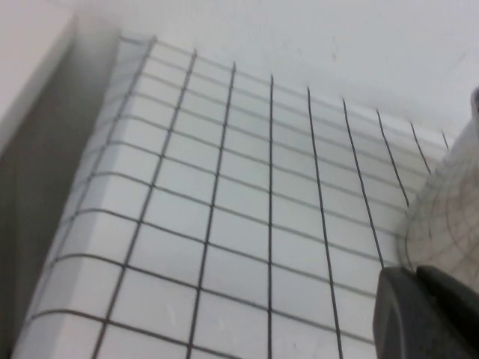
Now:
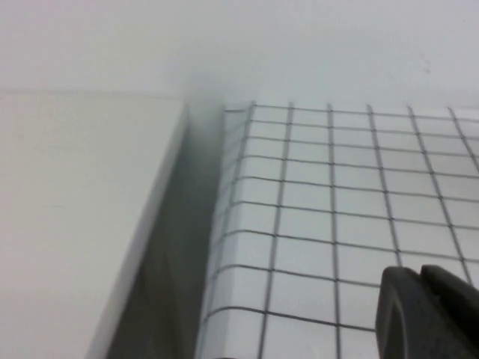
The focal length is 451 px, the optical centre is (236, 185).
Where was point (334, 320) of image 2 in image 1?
[196, 283]
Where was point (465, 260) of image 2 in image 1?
[328, 244]
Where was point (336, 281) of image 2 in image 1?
[206, 244]
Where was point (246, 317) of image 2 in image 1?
[101, 268]
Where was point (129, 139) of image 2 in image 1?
out of view
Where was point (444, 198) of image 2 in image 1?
[320, 182]
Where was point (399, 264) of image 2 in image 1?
[270, 238]
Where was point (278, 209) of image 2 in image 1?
[160, 158]
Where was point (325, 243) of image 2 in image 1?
[203, 204]
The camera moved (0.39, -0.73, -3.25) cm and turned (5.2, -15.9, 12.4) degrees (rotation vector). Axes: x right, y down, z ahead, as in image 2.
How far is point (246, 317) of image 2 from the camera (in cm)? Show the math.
In image 1: (101, 268)
Lens distortion: small
Corrected for the turn = (101, 268) rotated by (-5.2, 15.9, -12.4) degrees = (252, 321)
Shift in x = 252 − 246 = 6 px, too small to triangulate
Estimated depth ≈ 31.9 cm
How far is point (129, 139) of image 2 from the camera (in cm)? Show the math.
In image 1: out of view, so can't triangulate
Estimated depth ≈ 51.9 cm
